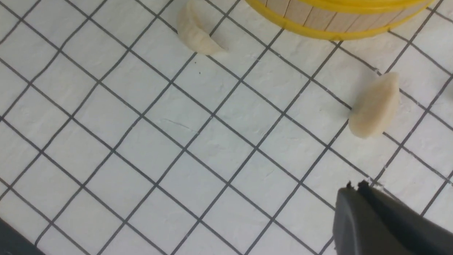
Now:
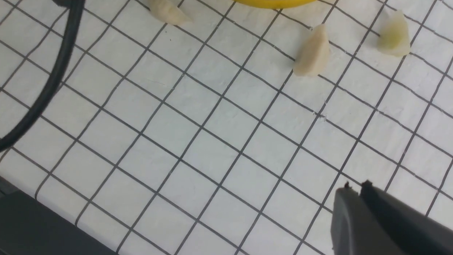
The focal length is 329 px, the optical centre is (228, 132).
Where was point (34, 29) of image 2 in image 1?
[42, 49]
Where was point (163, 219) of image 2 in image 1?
out of view
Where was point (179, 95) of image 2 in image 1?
[205, 142]
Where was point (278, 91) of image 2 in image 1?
[326, 146]
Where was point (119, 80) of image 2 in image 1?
[136, 119]
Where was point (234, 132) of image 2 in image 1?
[266, 194]
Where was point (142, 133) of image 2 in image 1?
[157, 184]
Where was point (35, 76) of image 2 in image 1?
[40, 106]
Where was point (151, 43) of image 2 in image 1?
[176, 76]
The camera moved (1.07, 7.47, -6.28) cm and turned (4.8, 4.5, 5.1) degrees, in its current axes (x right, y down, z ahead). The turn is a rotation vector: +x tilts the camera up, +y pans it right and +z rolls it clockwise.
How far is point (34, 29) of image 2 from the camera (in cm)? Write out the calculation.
Match in image 1: (42, 49)
Lens distortion: small
Corrected for the turn = (42, 49) rotated by (-4.8, -4.5, -5.1) degrees = (4, 93)
Parallax in y = 93 − 29 = 64 px
Pixels from centre = 93 − 132 = -39 px
Depth = (focal length × move down − pixels from centre × move ahead) / parallax = (329 × 7.47 − (-39) × (-6.28)) / 64 = (2457.63 − 244.92) / 64 = 2212.71 / 64 = 34.6 cm
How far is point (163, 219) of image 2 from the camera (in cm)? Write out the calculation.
Match in image 1: out of view, so can't triangulate
Depth by eye ≈ 31.9 cm
